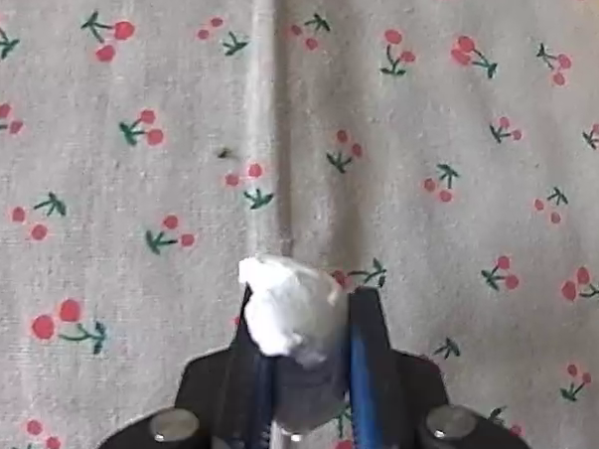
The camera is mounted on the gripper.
The camera is separated from the white tissue at pixel column 293, row 308 by 102 mm.
The span of the white tissue at pixel column 293, row 308 from edge to edge is 18 mm.
